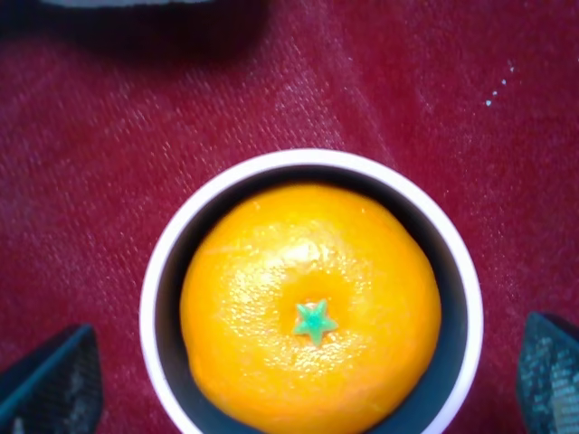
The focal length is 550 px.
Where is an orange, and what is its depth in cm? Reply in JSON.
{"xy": [308, 308], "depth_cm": 13.5}
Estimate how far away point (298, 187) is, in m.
0.150
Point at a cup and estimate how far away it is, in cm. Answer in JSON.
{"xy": [159, 272], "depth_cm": 14.4}
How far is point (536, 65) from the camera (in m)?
0.192
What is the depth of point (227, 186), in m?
0.143
